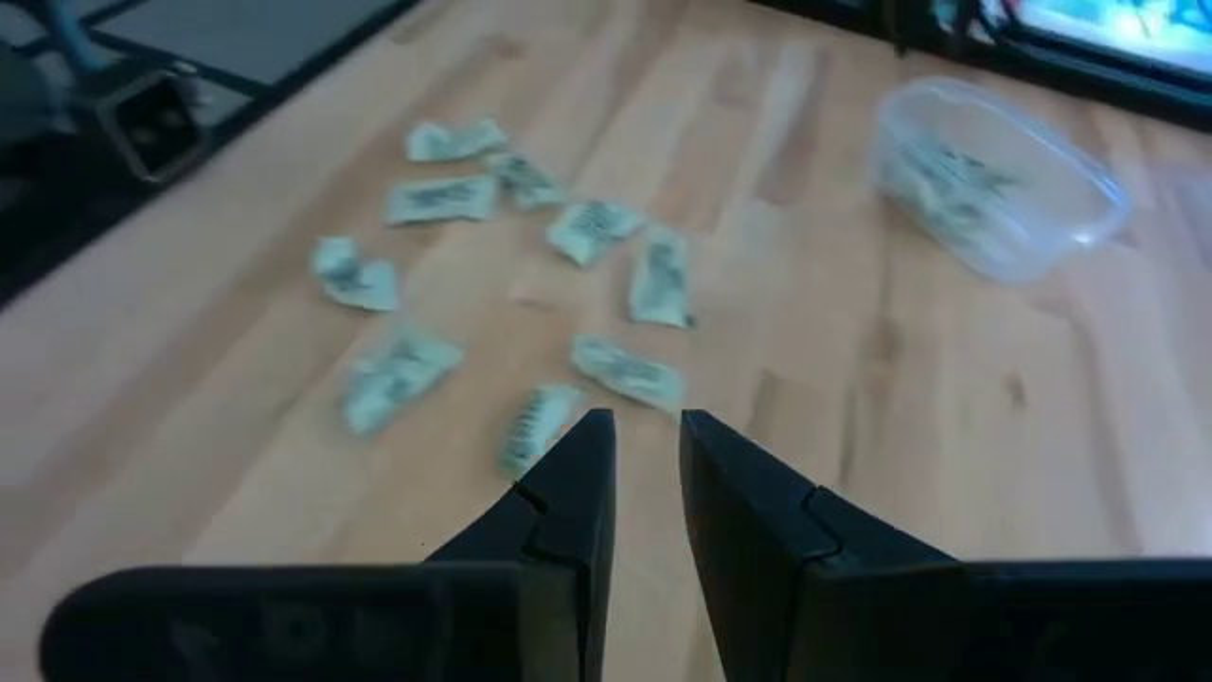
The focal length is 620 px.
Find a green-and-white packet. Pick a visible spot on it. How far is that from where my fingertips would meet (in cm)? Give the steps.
Where the fingertips would meet: at (661, 442), depth ≈ 10.9 cm
Green-and-white packet: at (637, 377), depth ≈ 27.5 cm
Ahead = object depth - fingertip depth = 27.5 - 10.9 = 16.6 cm
Right of the fingertips ≈ 0.6 cm
Down from the fingertips ≈ 0.0 cm
Distance = sqrt(ahead^2 + right^2 + down^2) = sqrt(16.6^2 + 0.6^2 + 0.0^2) = 16.6 cm
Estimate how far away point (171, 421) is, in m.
0.242
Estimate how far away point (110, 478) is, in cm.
22.5
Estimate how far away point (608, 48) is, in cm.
47.1
